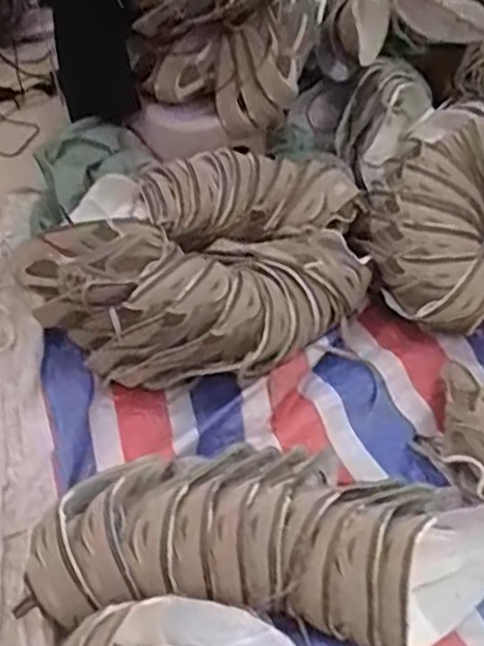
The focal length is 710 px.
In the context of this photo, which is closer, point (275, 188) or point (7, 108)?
point (275, 188)

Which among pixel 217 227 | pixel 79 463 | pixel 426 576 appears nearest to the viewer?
pixel 426 576

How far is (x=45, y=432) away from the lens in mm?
1012

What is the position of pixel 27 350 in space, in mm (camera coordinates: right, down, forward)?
(-341, 43, 1115)

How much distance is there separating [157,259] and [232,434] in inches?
10.64

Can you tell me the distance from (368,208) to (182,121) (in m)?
0.368

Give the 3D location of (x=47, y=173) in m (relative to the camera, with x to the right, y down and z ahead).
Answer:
(-0.347, -0.266, 1.266)

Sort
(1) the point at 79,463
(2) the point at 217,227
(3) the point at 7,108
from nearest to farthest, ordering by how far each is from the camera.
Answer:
(1) the point at 79,463 → (2) the point at 217,227 → (3) the point at 7,108

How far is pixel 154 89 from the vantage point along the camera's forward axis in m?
1.244

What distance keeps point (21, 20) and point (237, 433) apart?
4.383ft

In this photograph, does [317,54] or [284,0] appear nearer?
[284,0]

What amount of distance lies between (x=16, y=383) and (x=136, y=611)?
19.26 inches

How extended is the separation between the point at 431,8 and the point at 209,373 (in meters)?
0.890

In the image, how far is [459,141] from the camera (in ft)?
3.745

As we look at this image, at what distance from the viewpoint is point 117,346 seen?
1.017 metres

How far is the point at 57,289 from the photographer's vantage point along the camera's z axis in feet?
3.384

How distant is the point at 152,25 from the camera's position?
3.924 ft

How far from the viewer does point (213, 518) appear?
0.757 meters

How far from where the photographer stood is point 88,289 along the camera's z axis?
3.290 ft

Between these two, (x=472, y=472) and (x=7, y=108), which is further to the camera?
(x=7, y=108)

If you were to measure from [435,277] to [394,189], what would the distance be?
190mm

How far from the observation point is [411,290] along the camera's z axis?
107.3cm

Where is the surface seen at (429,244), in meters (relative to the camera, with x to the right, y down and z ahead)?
(0.274, -0.113, 1.058)
